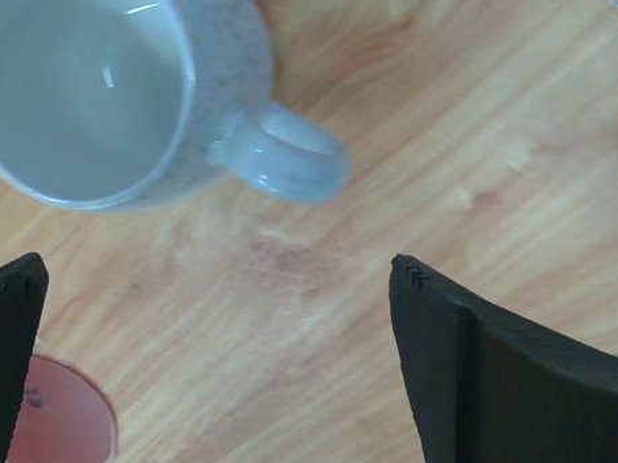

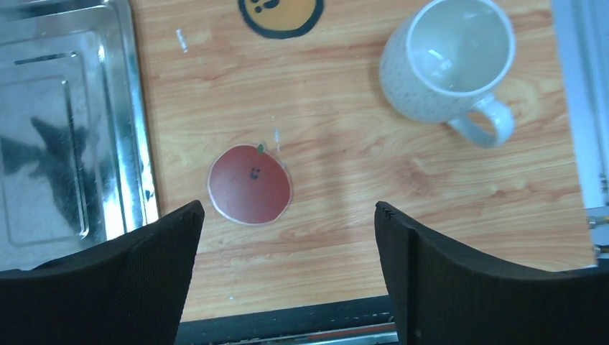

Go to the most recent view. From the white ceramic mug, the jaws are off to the left as seen in the photo.
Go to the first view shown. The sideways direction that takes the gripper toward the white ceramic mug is left.
